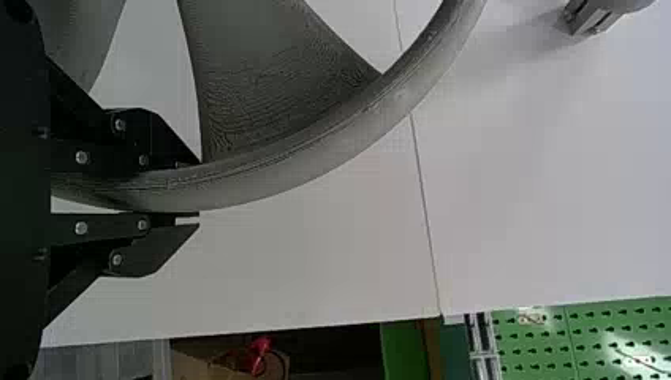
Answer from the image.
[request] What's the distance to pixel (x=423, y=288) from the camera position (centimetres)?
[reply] 35.1cm
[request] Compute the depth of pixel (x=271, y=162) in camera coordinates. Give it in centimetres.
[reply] 11.3cm
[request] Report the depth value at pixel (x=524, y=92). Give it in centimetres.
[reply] 36.2cm
